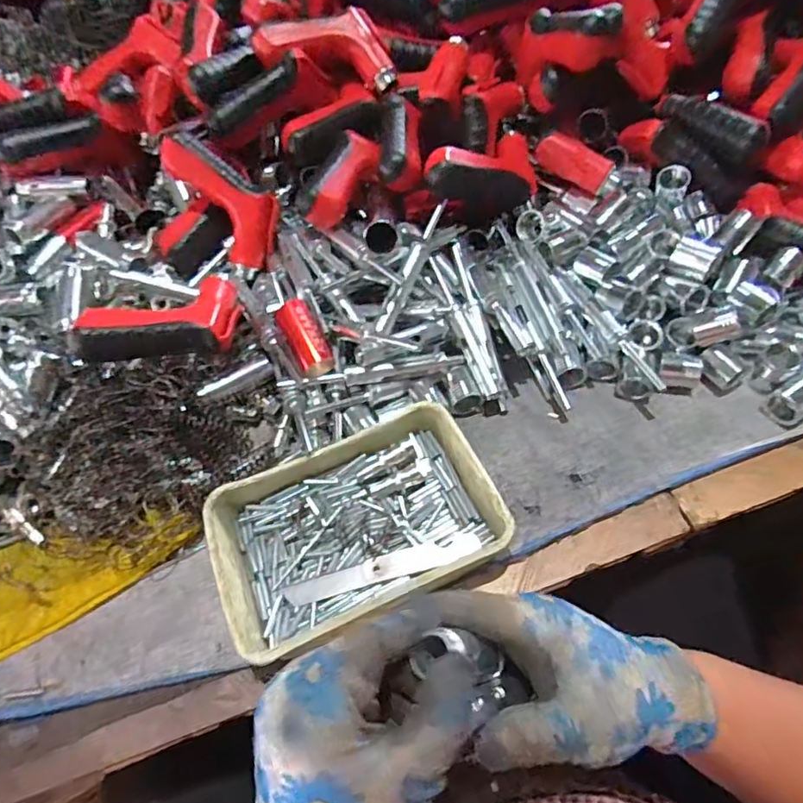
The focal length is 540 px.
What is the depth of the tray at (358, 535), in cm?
40.1
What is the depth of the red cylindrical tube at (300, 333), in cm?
46.1
